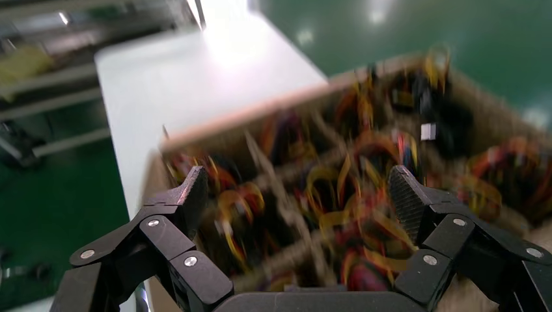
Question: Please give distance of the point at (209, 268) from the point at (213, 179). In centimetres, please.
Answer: 20.7

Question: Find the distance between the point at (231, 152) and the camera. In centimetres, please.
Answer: 33.2

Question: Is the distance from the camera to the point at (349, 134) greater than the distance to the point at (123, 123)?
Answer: no

